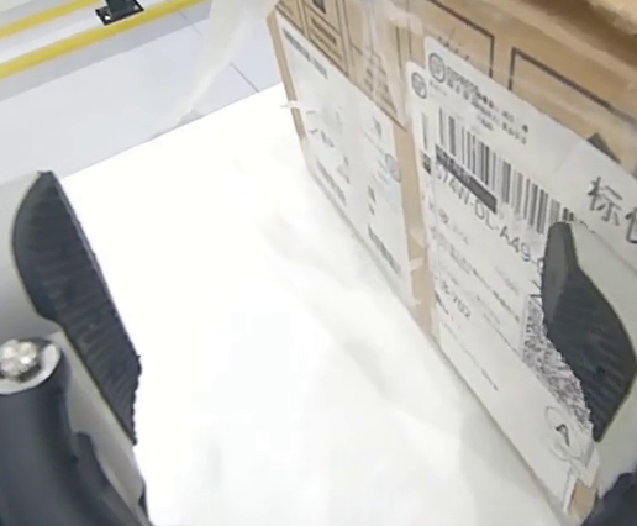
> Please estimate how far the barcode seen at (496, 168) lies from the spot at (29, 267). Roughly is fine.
Estimated: 0.10 m.
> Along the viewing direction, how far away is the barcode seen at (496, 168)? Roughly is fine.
0.13 m from the camera.
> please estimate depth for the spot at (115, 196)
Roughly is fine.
0.34 m, roughly.
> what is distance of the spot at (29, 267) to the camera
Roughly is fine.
I'd estimate 0.09 m.
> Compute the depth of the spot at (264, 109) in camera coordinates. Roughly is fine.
Looks like 0.36 m.
